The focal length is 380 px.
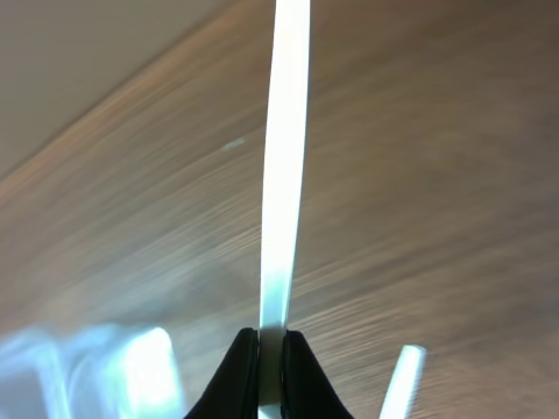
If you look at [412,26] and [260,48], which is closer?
[412,26]

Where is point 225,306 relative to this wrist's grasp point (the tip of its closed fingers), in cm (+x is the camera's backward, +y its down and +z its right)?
(-16.8, 3.3, -3.5)

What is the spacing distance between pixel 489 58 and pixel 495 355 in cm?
16.7

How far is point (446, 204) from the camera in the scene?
22.1 centimetres

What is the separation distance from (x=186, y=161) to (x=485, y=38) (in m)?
0.213

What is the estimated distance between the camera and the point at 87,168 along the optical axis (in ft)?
1.070

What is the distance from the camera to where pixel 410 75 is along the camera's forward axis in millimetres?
237

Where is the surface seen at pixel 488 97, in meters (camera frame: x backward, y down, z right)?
(-0.219, -0.065, 0.121)

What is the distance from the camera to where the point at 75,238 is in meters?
0.321

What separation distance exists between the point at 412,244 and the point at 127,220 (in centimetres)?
21.7

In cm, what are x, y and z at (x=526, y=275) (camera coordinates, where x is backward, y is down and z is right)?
(-20.2, 3.5, 13.1)

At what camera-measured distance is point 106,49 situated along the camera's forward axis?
0.283 m

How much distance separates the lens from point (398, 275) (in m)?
0.225

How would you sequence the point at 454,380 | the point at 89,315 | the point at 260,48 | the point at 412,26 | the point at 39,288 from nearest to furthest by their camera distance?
the point at 454,380 → the point at 412,26 → the point at 260,48 → the point at 89,315 → the point at 39,288

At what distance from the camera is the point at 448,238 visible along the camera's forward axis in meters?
0.218

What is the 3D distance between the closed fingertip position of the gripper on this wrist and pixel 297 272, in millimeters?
153

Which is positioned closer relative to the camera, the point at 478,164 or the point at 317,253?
the point at 478,164

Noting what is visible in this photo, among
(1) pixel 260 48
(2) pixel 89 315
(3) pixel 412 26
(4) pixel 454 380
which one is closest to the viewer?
(4) pixel 454 380

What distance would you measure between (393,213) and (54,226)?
0.289 m

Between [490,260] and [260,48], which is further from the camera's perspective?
[260,48]

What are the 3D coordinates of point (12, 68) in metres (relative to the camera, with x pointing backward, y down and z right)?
(-0.265, -0.102, -0.193)

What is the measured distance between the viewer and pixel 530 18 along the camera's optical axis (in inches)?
8.53

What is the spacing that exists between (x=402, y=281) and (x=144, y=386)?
0.652ft

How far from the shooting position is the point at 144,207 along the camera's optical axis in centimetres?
29.8

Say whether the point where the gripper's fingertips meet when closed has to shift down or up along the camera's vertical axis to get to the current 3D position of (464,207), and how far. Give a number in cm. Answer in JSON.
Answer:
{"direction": "up", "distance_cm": 3.6}

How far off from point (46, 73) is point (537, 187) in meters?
0.339

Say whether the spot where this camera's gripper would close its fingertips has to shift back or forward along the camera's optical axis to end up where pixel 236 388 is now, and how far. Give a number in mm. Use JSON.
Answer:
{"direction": "back", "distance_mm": 31}
